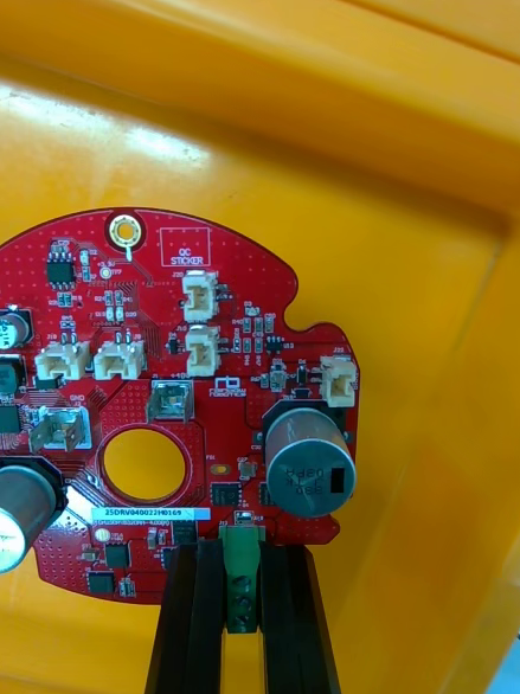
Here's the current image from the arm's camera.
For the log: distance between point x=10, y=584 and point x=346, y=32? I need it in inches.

9.5

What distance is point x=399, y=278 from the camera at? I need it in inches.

7.0

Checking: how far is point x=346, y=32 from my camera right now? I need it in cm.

9.6

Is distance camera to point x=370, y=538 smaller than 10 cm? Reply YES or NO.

NO

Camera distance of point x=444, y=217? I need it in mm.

172

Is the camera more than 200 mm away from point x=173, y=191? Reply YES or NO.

NO

